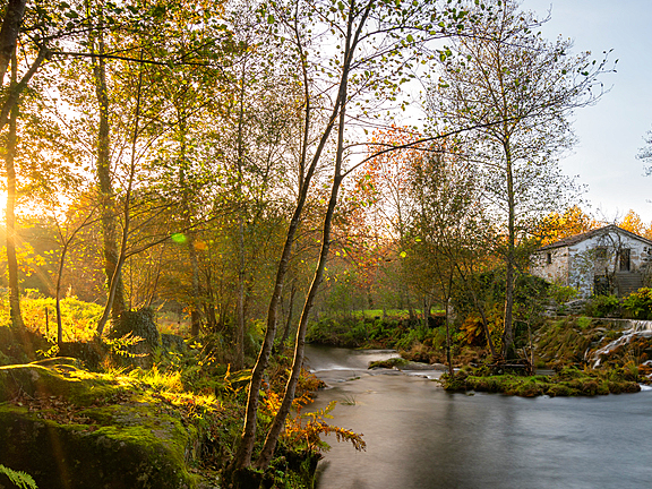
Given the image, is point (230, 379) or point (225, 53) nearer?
point (225, 53)

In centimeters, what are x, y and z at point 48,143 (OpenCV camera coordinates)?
(-454, -164, 862)

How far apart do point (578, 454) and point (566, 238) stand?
3942 centimetres

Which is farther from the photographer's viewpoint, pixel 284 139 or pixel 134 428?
pixel 284 139

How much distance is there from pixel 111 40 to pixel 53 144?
8.36 ft

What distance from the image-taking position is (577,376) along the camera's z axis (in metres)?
18.6

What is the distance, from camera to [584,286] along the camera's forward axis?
36.5m

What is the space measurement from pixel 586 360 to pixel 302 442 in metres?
19.5

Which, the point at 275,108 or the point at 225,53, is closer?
the point at 225,53

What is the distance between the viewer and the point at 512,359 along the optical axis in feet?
70.9

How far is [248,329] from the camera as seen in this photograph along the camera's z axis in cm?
2426

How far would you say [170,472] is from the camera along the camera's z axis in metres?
4.59

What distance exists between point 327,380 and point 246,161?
1244cm

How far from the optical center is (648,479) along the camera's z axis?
340 inches

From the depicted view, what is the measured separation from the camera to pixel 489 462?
10.2 m

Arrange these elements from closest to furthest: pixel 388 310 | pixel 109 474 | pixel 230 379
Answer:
pixel 109 474 → pixel 230 379 → pixel 388 310

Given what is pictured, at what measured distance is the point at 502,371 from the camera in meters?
20.4

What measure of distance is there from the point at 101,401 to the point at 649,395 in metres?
18.1

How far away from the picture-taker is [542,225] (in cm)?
2029

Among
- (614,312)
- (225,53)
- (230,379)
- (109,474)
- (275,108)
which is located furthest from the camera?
(614,312)

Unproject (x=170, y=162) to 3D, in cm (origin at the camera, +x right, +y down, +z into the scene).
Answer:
(-264, -140, 873)

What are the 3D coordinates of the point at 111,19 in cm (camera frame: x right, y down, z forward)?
(-203, -216, 502)

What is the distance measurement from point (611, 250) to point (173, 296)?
119 feet
